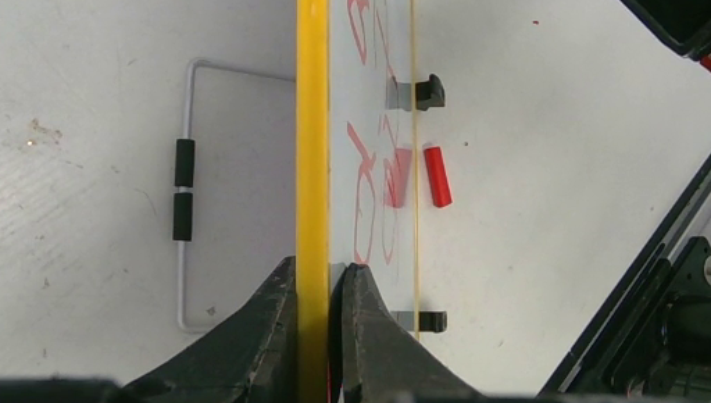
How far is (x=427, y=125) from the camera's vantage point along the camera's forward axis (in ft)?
1.403

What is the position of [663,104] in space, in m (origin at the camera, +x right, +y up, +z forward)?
(0.300, 0.094, 0.588)

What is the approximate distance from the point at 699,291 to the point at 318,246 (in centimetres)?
57.1

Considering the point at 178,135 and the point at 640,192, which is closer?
the point at 178,135

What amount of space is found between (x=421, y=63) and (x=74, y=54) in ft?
0.750

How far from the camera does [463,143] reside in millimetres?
445

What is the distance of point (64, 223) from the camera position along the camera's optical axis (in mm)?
298

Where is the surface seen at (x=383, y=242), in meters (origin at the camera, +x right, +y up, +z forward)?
(0.010, -0.014, 0.206)

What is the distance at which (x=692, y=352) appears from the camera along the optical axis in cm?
51.6

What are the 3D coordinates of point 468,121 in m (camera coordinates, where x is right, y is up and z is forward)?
(0.084, 0.059, 0.449)

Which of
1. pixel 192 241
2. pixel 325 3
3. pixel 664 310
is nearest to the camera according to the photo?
pixel 325 3

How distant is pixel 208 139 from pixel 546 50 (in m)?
0.304

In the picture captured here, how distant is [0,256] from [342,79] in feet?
0.746

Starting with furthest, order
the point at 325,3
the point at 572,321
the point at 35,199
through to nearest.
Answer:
the point at 572,321
the point at 35,199
the point at 325,3

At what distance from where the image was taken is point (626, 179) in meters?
0.548

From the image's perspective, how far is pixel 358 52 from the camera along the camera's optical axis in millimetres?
161

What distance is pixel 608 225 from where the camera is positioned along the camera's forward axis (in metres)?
0.529

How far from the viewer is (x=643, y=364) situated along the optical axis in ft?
1.716

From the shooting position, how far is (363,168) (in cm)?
16.4

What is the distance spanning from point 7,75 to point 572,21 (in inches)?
17.30

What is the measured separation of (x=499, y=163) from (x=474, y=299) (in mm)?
106

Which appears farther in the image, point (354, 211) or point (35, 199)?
point (35, 199)

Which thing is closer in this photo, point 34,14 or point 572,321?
point 34,14
